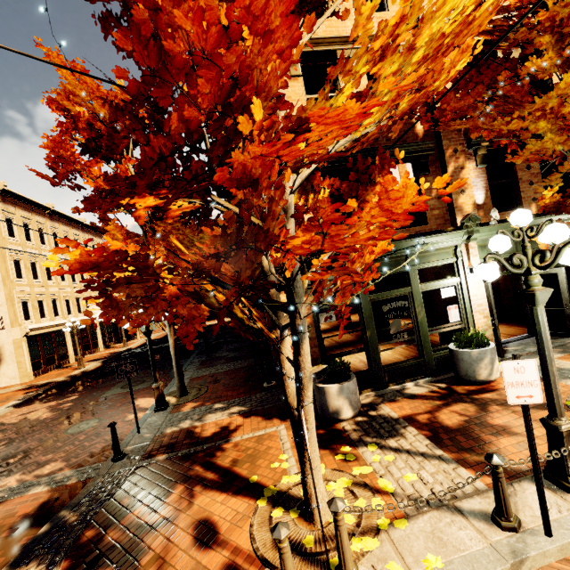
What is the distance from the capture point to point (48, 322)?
72.3 ft

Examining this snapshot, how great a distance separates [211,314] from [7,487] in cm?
3883

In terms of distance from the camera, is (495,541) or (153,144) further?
(495,541)

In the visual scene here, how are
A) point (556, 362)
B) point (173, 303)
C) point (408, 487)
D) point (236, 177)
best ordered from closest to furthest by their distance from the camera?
point (236, 177)
point (173, 303)
point (408, 487)
point (556, 362)

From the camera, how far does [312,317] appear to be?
723 centimetres

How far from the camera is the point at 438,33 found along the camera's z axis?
200cm

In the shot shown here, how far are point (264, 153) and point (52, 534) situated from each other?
6950 mm

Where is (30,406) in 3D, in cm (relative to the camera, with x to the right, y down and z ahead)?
(-1184, 566, 1327)

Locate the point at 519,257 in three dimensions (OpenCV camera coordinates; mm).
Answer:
(3088, -357, 3750)

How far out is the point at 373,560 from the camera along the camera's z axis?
128 inches

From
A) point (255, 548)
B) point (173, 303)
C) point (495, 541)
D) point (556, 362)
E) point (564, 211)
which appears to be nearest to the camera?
point (173, 303)

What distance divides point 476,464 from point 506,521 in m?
1.21

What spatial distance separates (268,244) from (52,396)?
1810 cm

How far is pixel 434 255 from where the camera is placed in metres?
7.94

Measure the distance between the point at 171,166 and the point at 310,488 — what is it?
167 inches

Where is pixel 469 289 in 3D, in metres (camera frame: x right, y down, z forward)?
(5.14, 0.11, 7.92)

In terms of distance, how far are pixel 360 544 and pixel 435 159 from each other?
8731 mm

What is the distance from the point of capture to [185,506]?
4727 millimetres

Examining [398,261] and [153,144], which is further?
[398,261]

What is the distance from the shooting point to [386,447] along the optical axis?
5242 mm

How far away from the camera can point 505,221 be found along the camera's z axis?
26.3ft

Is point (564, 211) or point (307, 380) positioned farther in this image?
point (564, 211)

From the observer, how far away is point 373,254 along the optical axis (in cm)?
280
